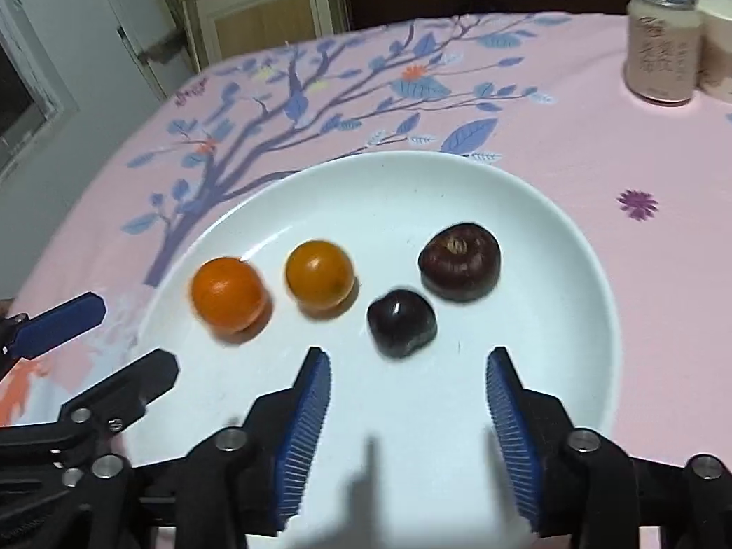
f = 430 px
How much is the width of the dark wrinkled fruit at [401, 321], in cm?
3.1 centimetres.

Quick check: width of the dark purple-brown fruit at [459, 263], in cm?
4.2 centimetres.

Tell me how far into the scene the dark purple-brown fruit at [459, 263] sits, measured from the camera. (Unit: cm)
21.4 centimetres.

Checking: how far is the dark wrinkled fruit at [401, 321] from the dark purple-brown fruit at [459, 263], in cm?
4.2 centimetres.

